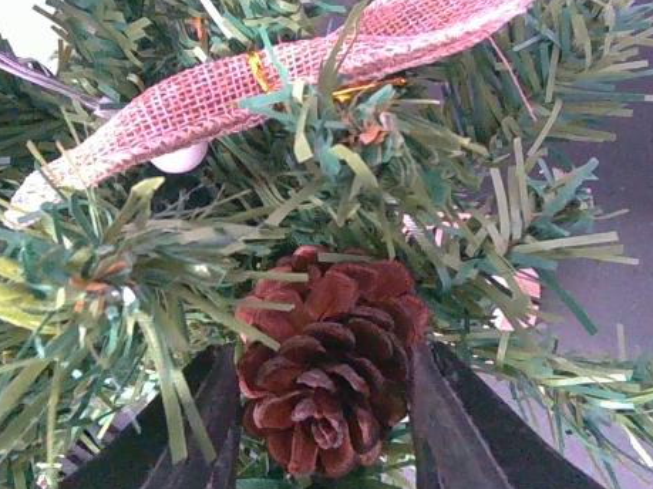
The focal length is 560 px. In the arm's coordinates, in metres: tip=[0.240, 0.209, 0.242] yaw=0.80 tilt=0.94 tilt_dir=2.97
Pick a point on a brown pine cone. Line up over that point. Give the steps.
Brown pine cone: pixel (329, 393)
Where the gripper would land: (324, 371)
Offset right in the image ≈ 0.003 m
Offset up in the image ≈ -0.003 m
Image right, in the arm's axes = (cos(yaw), sin(yaw)) = (cos(0.80), sin(0.80)) = (0.697, 0.717)
Image up, in the arm's axes = (-sin(yaw), cos(yaw)) = (-0.717, 0.697)
Move = offset right * image right + offset up * image up = 0.003 * (0.697, 0.717) + (-0.003) * (-0.717, 0.697) = (0.004, 0.000) m
Goal = tip + move = (0.240, 0.209) + (0.004, 0.000) = (0.244, 0.209) m
Distance to move = sqrt(0.004^2 + 0.000^2) = 0.004 m
Lined up before the move (within 0.02 m)? 0.004 < 0.02, so yes
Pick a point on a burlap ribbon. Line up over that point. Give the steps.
Burlap ribbon: pixel (443, 13)
Where the gripper would land: (324, 371)
Offset right in the image ≈ 0.017 m
Offset up in the image ≈ 0.073 m
Image right, in the arm's axes = (cos(yaw), sin(yaw)) = (cos(0.80), sin(0.80)) = (0.697, 0.717)
Image up, in the arm's axes = (-sin(yaw), cos(yaw)) = (-0.717, 0.697)
Move = offset right * image right + offset up * image up = 0.017 * (0.697, 0.717) + 0.073 * (-0.717, 0.697) = (-0.040, 0.063) m
Goal = tip + move = (0.240, 0.209) + (-0.040, 0.063) = (0.200, 0.272) m
Distance to move = sqrt((-0.040)^2 + 0.063^2) = 0.075 m
Lined up before the move (within 0.02 m)? 0.075 >= 0.02, so no
